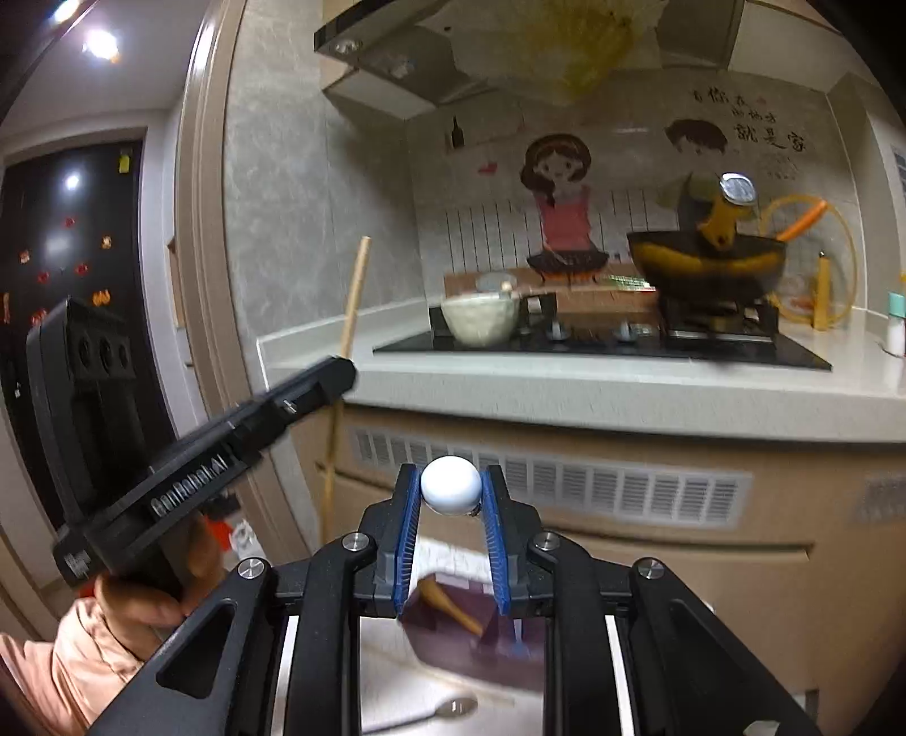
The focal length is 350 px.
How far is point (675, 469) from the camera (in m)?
0.318
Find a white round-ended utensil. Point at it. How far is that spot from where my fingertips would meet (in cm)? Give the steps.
Where the fingertips would meet: at (454, 480), depth ≈ 12.9 cm
White round-ended utensil: at (452, 484), depth ≈ 11.1 cm
Forward = object depth - fingertip depth = 11.1 - 12.9 = -1.8 cm
Right of the fingertips ≈ -0.1 cm
Down from the fingertips ≈ -0.4 cm
Straight-line distance = √(forward² + right² + down²) = √((-1.8)² + (-0.1)² + (-0.4)²) = 1.8 cm
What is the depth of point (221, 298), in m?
0.518
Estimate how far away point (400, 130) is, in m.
0.894
